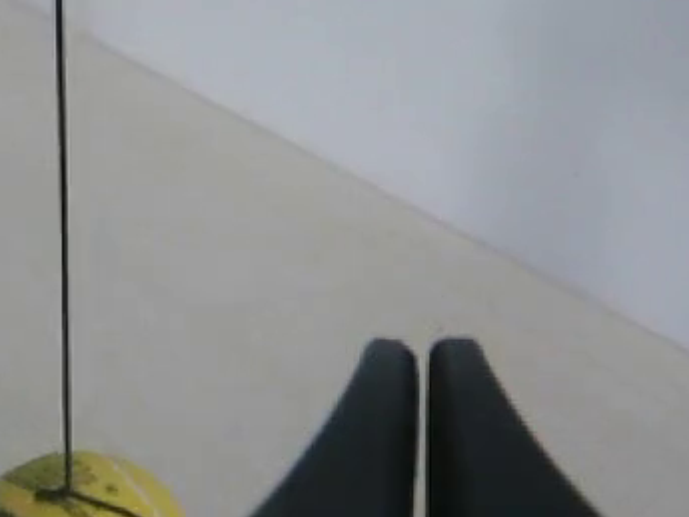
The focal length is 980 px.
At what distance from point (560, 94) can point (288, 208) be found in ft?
0.71

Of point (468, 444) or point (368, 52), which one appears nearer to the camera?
point (468, 444)

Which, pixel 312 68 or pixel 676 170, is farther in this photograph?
pixel 312 68

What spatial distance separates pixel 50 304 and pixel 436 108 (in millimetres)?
266

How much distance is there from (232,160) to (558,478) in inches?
26.58

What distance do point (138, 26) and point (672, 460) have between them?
21.34 inches

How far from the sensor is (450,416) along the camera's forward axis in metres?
0.10

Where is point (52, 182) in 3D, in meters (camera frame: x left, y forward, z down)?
(0.199, 0.699, -0.053)

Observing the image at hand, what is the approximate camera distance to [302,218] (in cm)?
69.1

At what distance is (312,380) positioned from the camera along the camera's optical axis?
552 mm

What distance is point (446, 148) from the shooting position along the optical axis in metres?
0.66

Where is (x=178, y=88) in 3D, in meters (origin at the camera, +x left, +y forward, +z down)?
(0.138, 0.827, -0.142)

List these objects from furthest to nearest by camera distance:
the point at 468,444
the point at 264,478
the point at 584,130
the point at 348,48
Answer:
the point at 348,48, the point at 584,130, the point at 264,478, the point at 468,444

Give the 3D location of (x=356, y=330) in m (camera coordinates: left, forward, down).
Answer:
(-0.007, 0.592, 0.042)

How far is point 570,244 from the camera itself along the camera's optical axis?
62.6cm

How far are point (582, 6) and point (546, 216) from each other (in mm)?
146

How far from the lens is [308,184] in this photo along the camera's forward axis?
731mm

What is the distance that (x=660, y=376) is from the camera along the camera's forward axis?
0.58m

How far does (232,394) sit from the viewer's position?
21.17 inches

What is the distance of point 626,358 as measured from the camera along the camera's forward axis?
593mm

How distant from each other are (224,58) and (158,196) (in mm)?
137

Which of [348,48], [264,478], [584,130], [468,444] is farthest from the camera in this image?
[348,48]

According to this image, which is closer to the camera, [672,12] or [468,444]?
[468,444]
